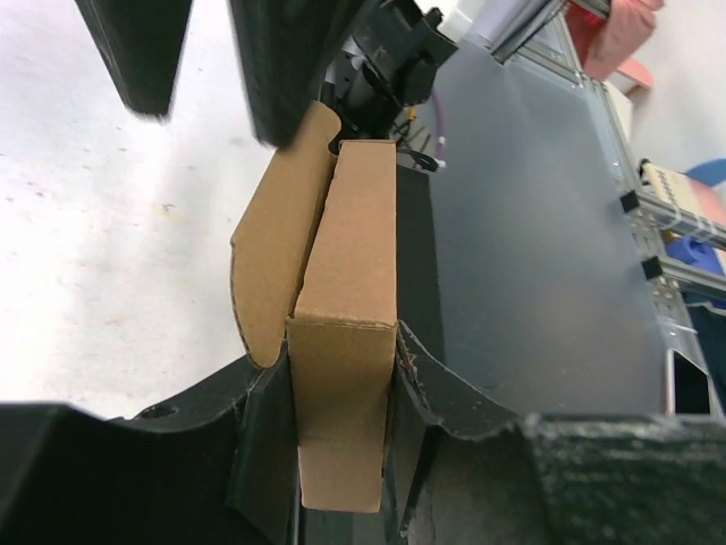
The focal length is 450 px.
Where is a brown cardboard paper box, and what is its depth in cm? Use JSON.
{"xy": [313, 256], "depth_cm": 12.1}
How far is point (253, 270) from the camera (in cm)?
9.7
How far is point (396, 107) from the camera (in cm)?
44.0
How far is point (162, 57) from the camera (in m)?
0.12
